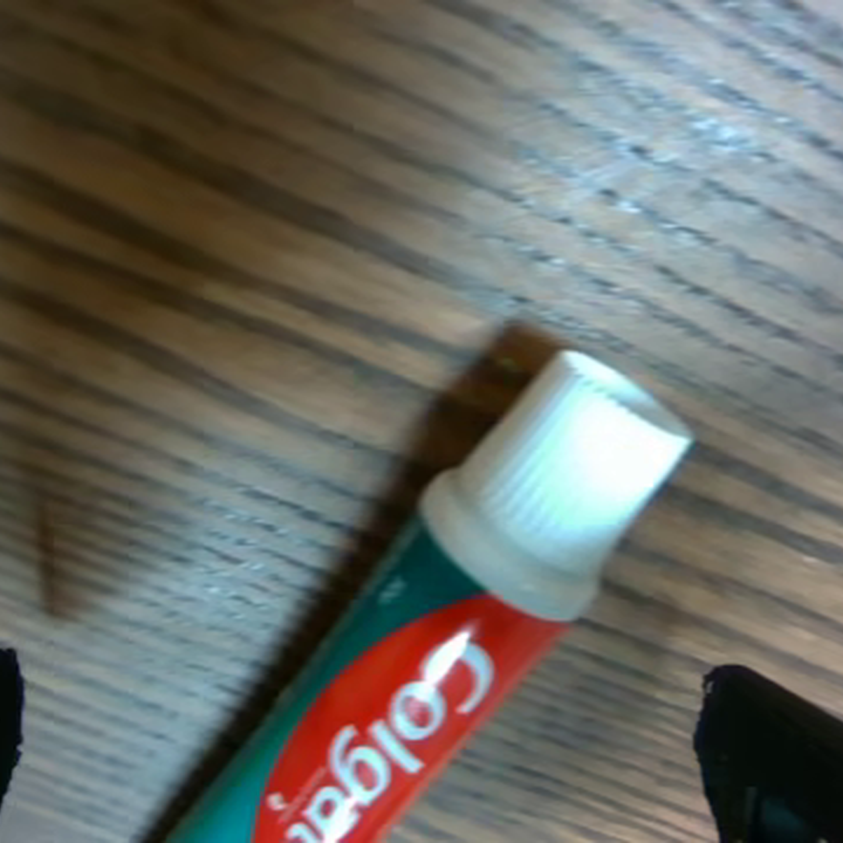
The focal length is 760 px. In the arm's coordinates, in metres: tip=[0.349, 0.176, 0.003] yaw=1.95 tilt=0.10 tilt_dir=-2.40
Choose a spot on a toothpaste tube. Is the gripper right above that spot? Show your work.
Toothpaste tube: pixel (481, 586)
Where the gripper would land: (348, 692)
Error right in the picture ≈ 0.014 m
Error up in the picture ≈ 0.022 m
Picture right, in the arm's axes = (cos(yaw), sin(yaw)) = (cos(1.95), sin(1.95)) = (-0.370, 0.929)
Picture up, in the arm's axes = (-sin(yaw), cos(yaw)) = (-0.929, -0.370)
Move = error right × picture right + error up × picture up = 0.014 × (-0.370, 0.929) + 0.022 × (-0.929, -0.370) = (-0.026, 0.005) m
Goal = tip + move = (0.349, 0.176) + (-0.026, 0.005) = (0.323, 0.181) m
Distance to move = √((-0.026)² + 0.005²) = 0.026 m
Lined up (within 0.02 m)? 0.026 ≥ 0.02, so no
